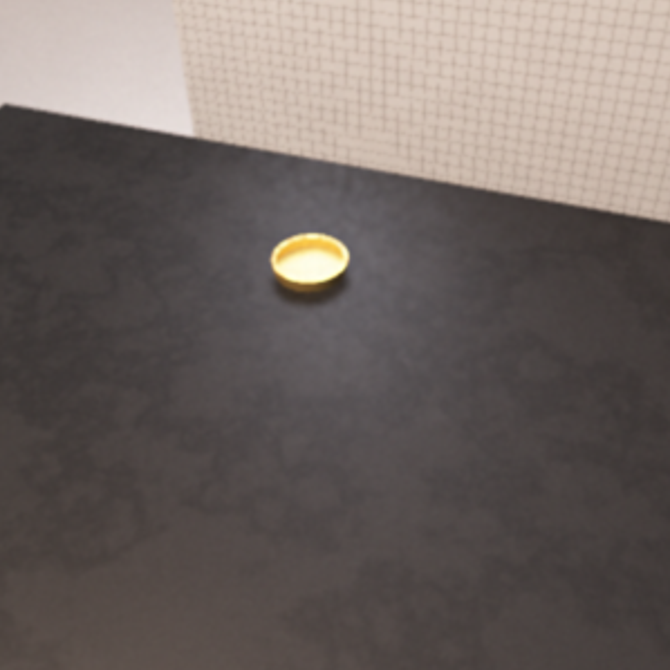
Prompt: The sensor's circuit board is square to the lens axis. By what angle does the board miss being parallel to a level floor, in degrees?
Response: 47

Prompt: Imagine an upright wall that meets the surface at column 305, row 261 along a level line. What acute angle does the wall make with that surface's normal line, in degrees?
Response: 0

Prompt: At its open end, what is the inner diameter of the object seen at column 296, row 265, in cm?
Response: 5

